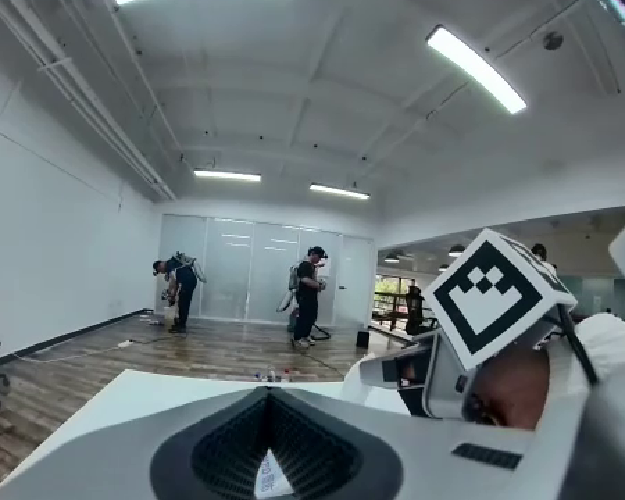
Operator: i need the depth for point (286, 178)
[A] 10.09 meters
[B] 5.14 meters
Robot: B
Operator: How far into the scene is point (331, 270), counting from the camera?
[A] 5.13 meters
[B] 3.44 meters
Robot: A
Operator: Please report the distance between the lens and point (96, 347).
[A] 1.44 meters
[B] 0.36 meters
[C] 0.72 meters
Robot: A
